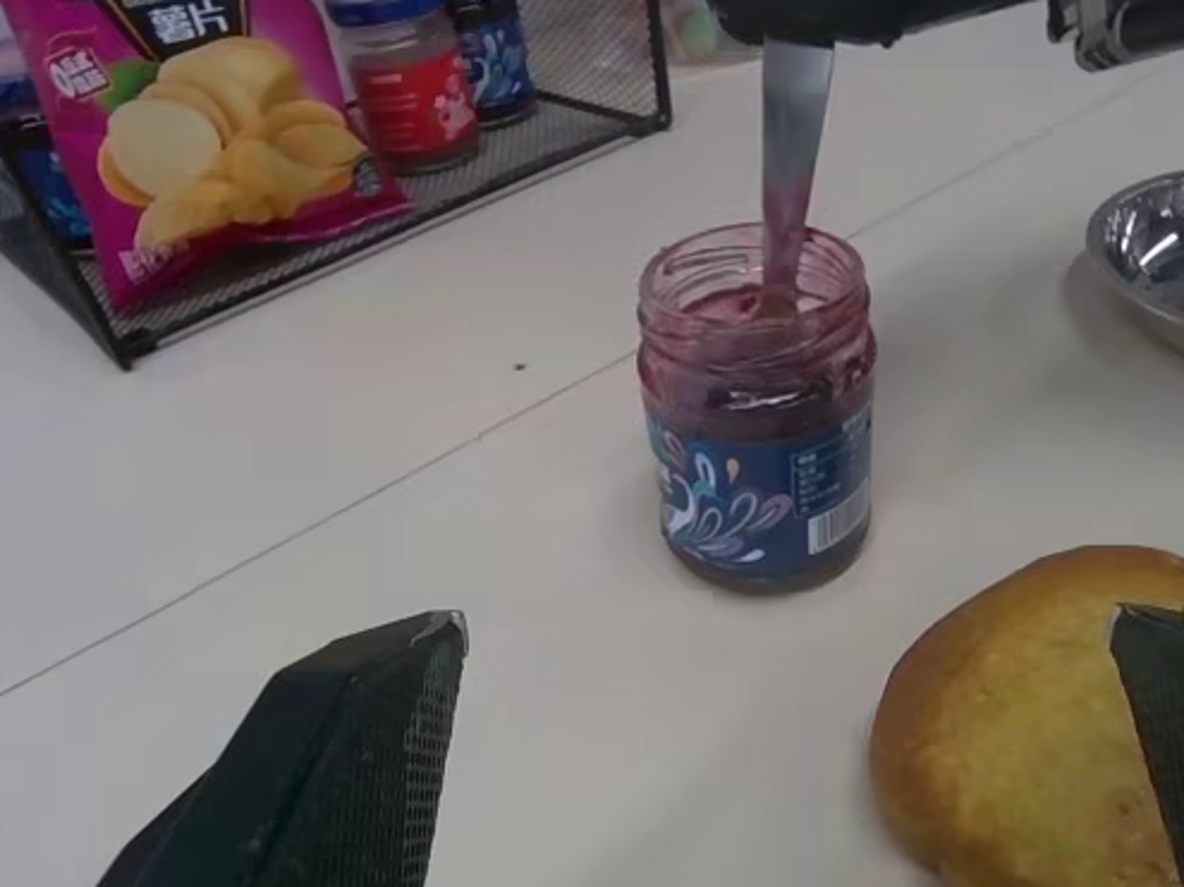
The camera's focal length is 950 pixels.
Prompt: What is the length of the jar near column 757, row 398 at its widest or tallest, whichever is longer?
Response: 8.8 cm.

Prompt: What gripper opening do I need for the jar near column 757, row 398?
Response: 5.2 cm.

